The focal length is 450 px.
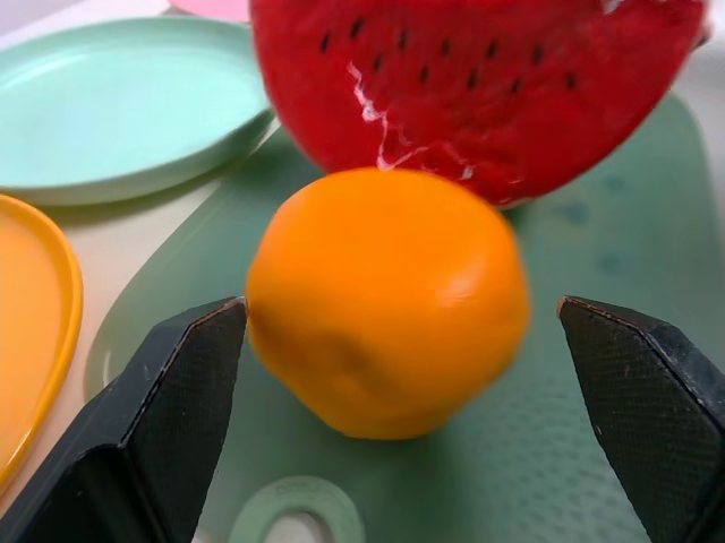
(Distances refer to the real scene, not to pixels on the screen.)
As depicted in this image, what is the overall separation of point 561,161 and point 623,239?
0.047 m

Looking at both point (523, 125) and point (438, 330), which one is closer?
point (438, 330)

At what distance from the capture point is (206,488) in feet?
0.246

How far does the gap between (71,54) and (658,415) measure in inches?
14.94

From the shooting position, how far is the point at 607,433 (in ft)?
0.270

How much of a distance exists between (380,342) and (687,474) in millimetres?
50

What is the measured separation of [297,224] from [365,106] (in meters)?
0.093

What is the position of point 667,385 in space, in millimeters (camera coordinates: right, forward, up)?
(45, 66, -17)

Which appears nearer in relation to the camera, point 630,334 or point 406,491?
point 630,334

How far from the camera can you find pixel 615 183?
0.658 feet

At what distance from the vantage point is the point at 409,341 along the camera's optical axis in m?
0.085

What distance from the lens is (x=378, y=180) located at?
112 mm

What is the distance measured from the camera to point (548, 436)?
128mm

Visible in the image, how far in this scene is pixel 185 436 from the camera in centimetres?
6.9

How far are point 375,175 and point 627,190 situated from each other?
14.2 cm

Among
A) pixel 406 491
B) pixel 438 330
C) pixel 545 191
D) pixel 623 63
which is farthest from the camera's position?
pixel 545 191

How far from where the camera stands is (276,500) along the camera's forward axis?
119mm

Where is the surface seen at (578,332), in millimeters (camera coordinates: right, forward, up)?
(44, 92, -12)

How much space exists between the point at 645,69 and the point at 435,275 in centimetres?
10.9

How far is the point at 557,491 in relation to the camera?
11.9 centimetres

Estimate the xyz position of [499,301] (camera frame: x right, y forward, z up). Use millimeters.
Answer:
(29, 94, -6)

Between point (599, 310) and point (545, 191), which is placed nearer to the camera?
point (599, 310)

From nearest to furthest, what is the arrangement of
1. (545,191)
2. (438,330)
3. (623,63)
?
(438,330)
(623,63)
(545,191)
